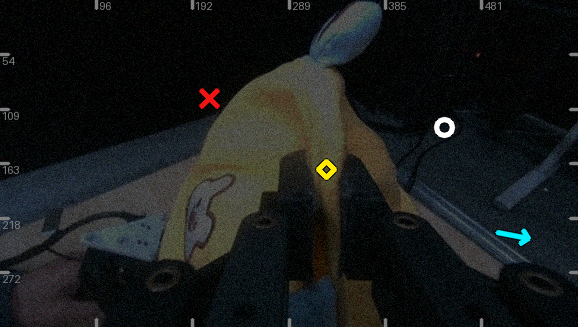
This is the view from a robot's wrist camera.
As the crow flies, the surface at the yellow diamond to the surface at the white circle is one hundred eighty-nine centimetres.
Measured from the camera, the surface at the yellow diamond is ten centimetres away.
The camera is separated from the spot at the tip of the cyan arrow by one hundred nineteen centimetres.
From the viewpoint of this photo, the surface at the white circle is one hundred seventy-four centimetres away.
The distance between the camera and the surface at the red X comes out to one hundred forty-seven centimetres.
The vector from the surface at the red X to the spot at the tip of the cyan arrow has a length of one hundred fifty-two centimetres.
